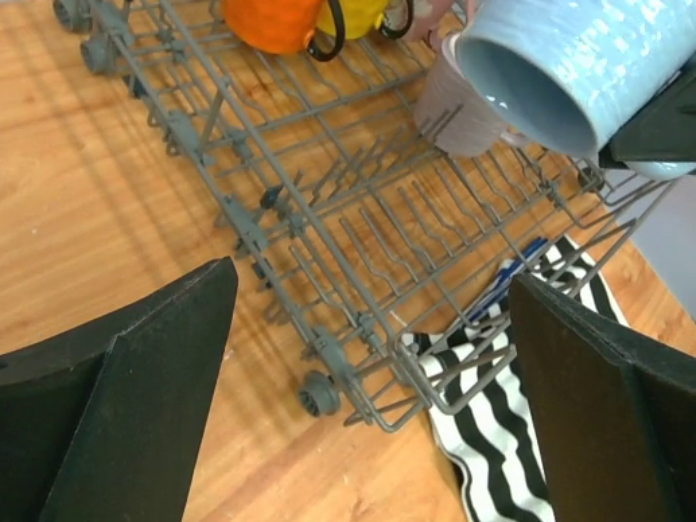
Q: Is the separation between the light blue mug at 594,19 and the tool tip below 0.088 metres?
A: no
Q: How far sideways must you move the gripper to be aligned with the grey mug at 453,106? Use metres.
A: 0.068 metres right
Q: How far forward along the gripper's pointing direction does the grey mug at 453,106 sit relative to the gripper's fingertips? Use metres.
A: 0.311 metres
